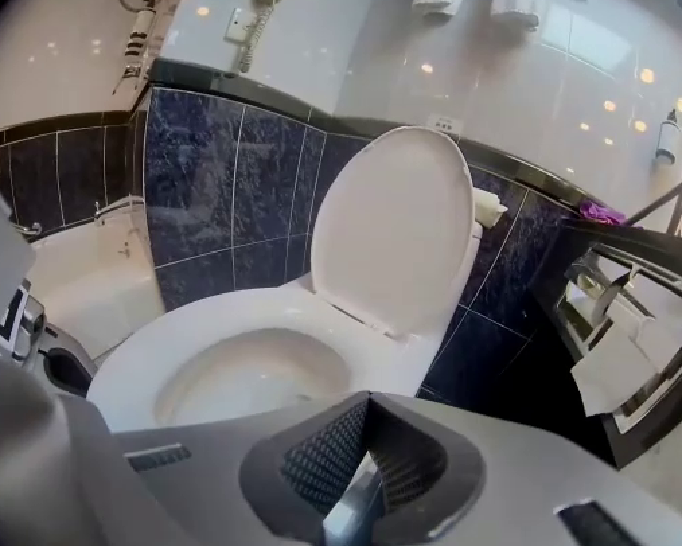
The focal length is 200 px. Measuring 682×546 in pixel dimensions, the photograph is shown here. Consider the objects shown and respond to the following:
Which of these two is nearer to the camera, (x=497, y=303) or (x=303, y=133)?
(x=497, y=303)

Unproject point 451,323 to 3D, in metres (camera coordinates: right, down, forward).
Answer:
(0.373, 0.170, 0.613)

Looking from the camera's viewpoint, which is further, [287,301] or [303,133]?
[303,133]

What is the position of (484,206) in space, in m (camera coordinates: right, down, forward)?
(0.336, -0.167, 0.402)

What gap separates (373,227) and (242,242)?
0.43 meters

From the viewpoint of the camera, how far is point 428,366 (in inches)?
15.21

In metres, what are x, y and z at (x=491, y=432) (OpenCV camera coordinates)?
(0.050, 0.054, 0.045)

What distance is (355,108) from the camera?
0.61 meters

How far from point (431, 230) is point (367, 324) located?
23.9 centimetres

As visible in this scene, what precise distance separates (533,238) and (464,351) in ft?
1.44

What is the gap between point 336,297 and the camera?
49.0 centimetres

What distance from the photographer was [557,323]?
25.3 centimetres

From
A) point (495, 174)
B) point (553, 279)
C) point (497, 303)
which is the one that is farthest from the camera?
point (497, 303)

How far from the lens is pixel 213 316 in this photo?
14.36 inches

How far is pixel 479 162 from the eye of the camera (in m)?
0.45

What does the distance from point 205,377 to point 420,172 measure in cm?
56.6

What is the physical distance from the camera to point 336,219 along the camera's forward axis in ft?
1.59

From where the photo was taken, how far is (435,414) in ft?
0.22

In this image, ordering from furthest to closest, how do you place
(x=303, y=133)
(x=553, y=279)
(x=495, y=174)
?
(x=303, y=133), (x=495, y=174), (x=553, y=279)

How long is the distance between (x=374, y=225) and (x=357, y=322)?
217 mm

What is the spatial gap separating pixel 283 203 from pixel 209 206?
0.26m

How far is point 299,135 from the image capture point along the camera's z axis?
0.62 m
